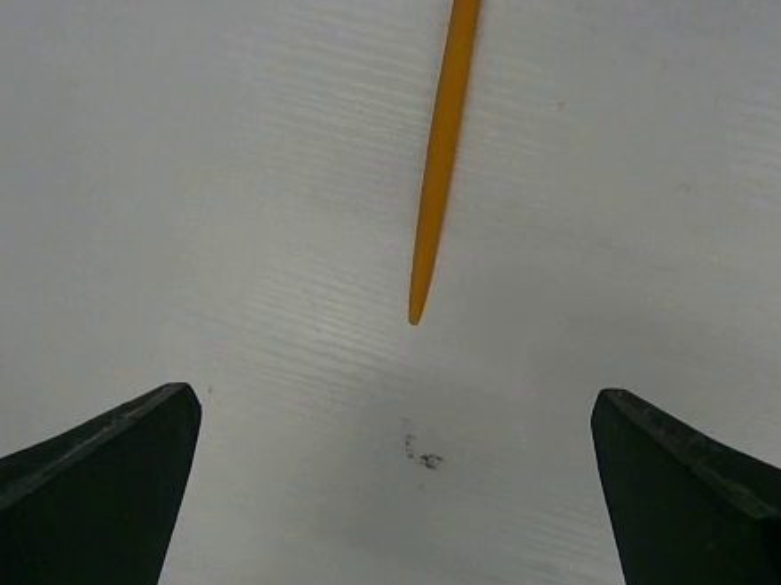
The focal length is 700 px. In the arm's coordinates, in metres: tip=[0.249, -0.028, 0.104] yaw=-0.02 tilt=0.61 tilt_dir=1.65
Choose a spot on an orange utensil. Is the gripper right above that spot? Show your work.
Orange utensil: at (445, 118)
Where the gripper would land: (424, 302)
Error right in the picture ≈ 0.007 m
Error up in the picture ≈ 0.059 m
Picture right, in the arm's axes = (cos(yaw), sin(yaw)) = (cos(-0.02), sin(-0.02)) = (1.000, -0.020)
Picture up, in the arm's axes = (-sin(yaw), cos(yaw)) = (0.020, 1.000)
Move = error right * picture right + error up * picture up = 0.007 * (1.000, -0.020) + 0.059 * (0.020, 1.000) = (0.008, 0.059) m
New position = tip + move = (0.249, -0.028) + (0.008, 0.059) = (0.257, 0.031) m
Length of the move = sqrt(0.008^2 + 0.059^2) = 0.060 m
Lined up (within 0.02 m)? 0.060 >= 0.02, so no
